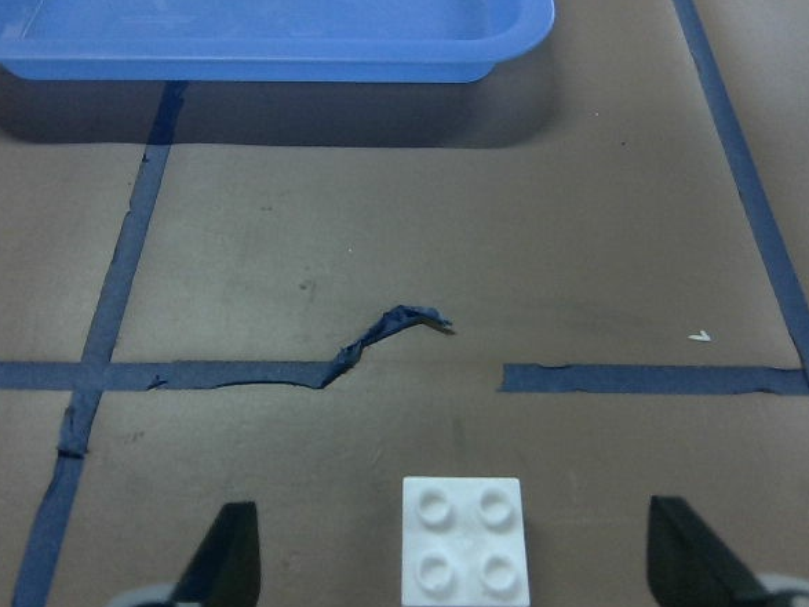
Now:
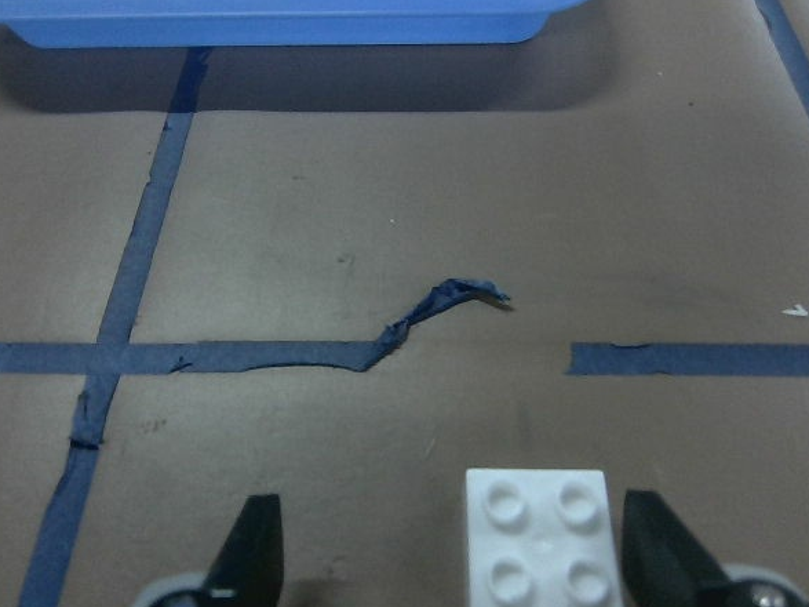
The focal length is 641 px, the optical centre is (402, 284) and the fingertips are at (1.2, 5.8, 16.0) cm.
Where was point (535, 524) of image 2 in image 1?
[459, 524]
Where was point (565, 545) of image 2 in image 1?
[483, 542]
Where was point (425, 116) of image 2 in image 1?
[383, 152]
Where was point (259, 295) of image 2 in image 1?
[229, 319]
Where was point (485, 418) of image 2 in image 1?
[425, 431]
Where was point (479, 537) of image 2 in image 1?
[411, 535]
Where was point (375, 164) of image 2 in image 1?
[336, 197]
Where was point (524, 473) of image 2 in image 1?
[452, 481]
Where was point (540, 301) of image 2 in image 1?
[479, 326]
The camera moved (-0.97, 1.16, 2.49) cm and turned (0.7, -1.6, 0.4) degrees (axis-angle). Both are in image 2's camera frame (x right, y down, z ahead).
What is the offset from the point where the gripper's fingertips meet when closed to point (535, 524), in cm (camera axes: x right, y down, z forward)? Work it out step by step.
In image 1: (459, 524)
Lens distortion: small
Without the rotation = (459, 524) rotated by (-0.7, 1.6, -0.4) degrees = (479, 533)
Disparity in x = 479 - 535 = -56 px
Pixels from centre = 479 - 402 = 77 px
Depth = (focal length * move right - pixels from centre * move ahead) / disparity = (641 * (-0.97) - 77 * 2.49) / (-56) = (-621.77 - 191.73) / (-56) = -813.5 / (-56) = 14.5 cm
Right of the camera = (x - centre x) * depth / focal length = (535 - 402) * 14.5 / 641 = 3.0 cm
Down from the camera = (y - centre y) * depth / focal length = (524 - 284) * 14.5 / 641 = 5.4 cm
From the fingertips = (right, down, depth) - fingertips = (3.0, 5.4, 14.5) - (1.2, 5.8, 16.0) = (1.8, -0.4, -1.5) cm
Would closing now pinch that exact spot? yes
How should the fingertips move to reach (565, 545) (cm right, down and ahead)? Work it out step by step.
In image 1: (483, 542)
Lens distortion: small
Without the rotation = (483, 542) rotated by (-0.7, 1.6, -0.4) degrees = (504, 552)
Disparity in x = 504 - 565 = -61 px
Pixels from centre = 504 - 402 = 102 px
Depth = (focal length * move right - pixels from centre * move ahead) / disparity = (641 * (-0.97) - 102 * 2.49) / (-61) = (-621.77 - 253.98) / (-61) = -875.75 / (-61) = 14.4 cm
Right of the camera = (x - centre x) * depth / focal length = (565 - 402) * 14.4 / 641 = 3.7 cm
Down from the camera = (y - centre y) * depth / focal length = (545 - 284) * 14.4 / 641 = 5.9 cm
From the fingertips = (right, down, depth) - fingertips = (3.7, 5.9, 14.4) - (1.2, 5.8, 16.0) = (2.5, 0.1, -1.6) cm
Would closing now pinch that exact spot? maybe
